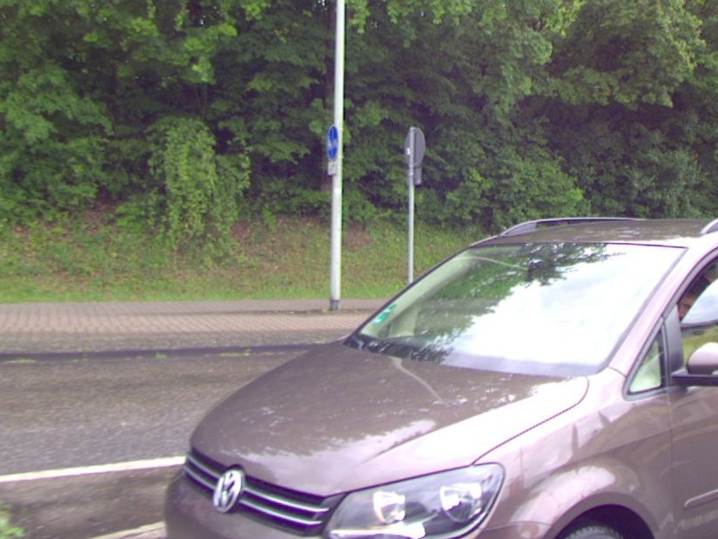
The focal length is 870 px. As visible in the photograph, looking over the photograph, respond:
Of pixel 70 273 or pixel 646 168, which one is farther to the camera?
pixel 646 168

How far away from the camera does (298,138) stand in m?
21.0

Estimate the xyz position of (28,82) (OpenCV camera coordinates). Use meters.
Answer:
(-6.54, -3.60, 17.59)

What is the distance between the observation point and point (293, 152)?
78.0 ft

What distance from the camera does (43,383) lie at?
889 centimetres

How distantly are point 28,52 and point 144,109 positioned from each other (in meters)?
2.95

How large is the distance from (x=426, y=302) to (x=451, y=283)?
6.9 inches

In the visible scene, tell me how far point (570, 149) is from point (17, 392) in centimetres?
1979

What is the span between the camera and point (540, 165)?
2342 centimetres

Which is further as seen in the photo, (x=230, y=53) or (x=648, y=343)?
(x=230, y=53)

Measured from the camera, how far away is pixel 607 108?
2676 cm

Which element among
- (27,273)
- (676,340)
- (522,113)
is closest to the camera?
(676,340)

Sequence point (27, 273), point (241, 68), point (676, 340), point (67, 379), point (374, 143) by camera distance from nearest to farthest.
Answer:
point (676, 340) → point (67, 379) → point (27, 273) → point (241, 68) → point (374, 143)

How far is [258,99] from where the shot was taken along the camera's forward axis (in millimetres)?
19244

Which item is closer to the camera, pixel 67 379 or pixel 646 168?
pixel 67 379

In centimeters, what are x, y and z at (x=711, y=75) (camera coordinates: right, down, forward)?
(943, -495, 2259)

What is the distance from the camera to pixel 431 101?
22323 mm

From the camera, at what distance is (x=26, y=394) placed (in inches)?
326

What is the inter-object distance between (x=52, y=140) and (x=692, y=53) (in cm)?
1483

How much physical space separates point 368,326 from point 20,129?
15.9 metres

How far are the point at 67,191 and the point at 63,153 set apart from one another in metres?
0.86

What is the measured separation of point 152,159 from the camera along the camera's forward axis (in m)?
19.1

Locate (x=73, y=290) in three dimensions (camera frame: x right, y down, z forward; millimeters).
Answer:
(-5459, 375, 17090)
